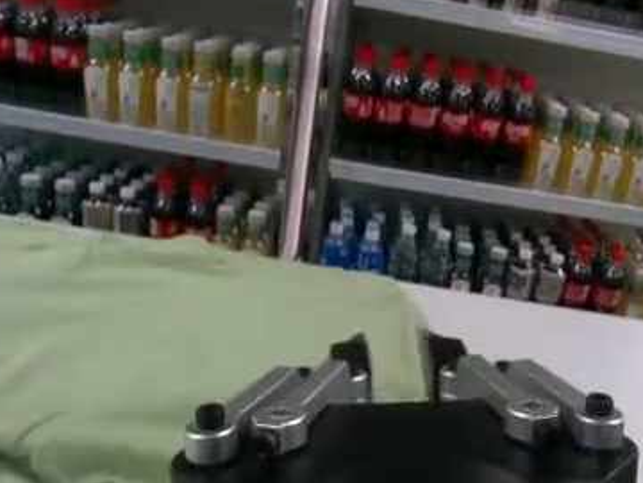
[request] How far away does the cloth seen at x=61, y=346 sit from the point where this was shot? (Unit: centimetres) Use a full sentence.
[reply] From the lens, the cloth seen at x=61, y=346 is about 37.0 centimetres away.
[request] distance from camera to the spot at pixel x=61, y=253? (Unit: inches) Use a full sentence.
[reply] Along the camera's viewing axis, the spot at pixel x=61, y=253 is 19.2 inches out.
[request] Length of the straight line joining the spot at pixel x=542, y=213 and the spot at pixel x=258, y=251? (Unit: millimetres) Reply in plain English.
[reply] Straight-line distance, the spot at pixel x=542, y=213 to the spot at pixel x=258, y=251: 734 millimetres.
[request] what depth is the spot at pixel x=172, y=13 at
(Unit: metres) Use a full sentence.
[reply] In this image, the depth of the spot at pixel x=172, y=13 is roughly 1.563 metres.
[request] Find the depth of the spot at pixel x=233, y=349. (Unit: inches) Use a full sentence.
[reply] The estimated depth of the spot at pixel x=233, y=349 from the camera is 15.2 inches.
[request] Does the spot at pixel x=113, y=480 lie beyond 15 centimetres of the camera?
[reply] yep
